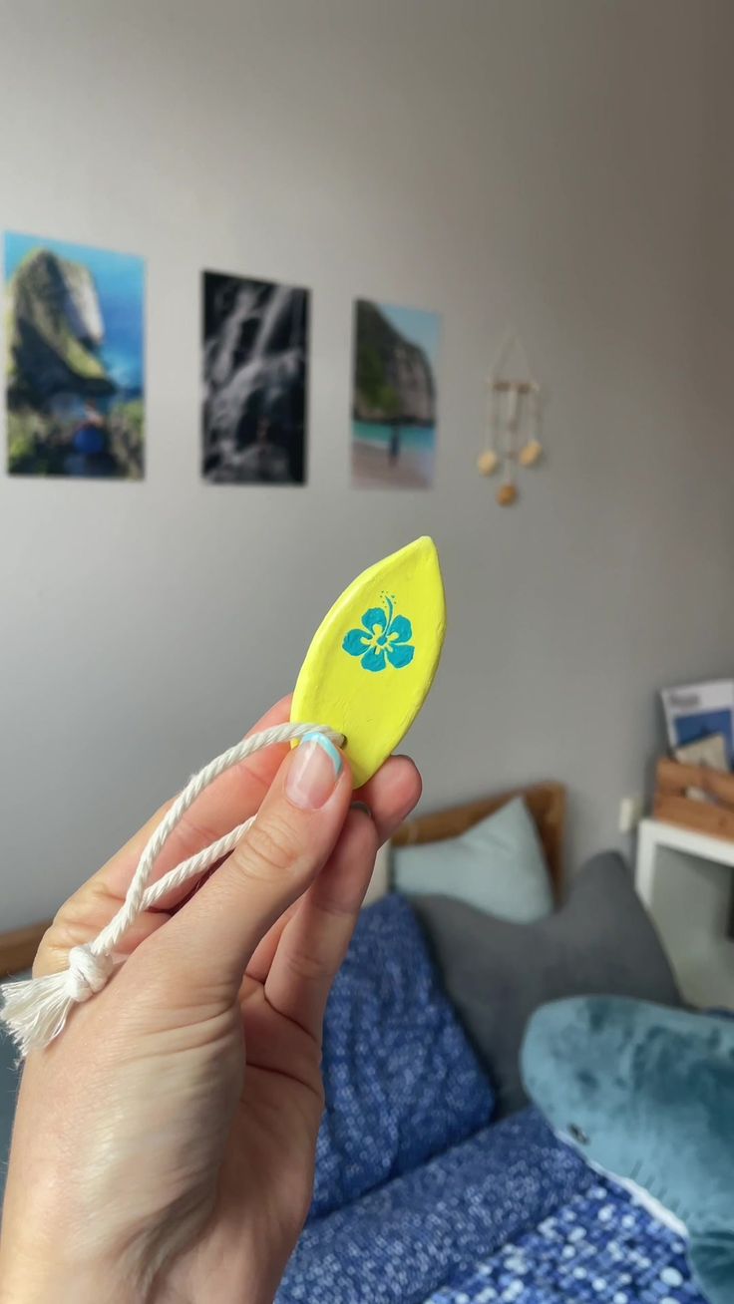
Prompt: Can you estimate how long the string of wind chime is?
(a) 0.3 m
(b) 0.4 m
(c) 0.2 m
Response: b

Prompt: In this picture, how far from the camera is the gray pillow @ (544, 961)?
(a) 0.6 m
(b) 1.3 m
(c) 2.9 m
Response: c

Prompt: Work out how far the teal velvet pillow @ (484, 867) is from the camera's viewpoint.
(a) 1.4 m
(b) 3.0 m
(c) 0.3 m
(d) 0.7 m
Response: b

